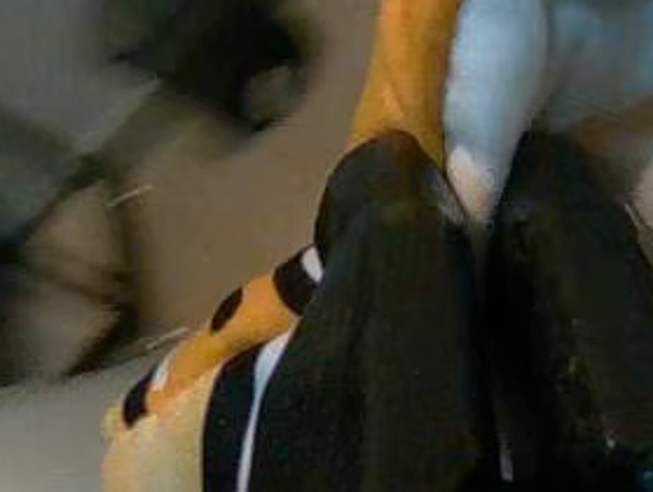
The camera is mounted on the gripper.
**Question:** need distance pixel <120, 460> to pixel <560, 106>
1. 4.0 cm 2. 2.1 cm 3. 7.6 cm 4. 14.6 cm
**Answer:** 3. 7.6 cm

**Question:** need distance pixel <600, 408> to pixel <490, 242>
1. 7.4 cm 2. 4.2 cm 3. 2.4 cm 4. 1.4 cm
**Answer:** 3. 2.4 cm

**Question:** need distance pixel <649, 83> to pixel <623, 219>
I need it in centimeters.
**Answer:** 1.7 cm

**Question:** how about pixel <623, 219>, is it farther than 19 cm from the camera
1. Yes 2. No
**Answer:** 2. No

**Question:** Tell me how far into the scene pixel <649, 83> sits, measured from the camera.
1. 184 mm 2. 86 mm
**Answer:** 2. 86 mm

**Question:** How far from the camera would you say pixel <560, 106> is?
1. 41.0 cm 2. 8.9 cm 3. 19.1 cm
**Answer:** 2. 8.9 cm

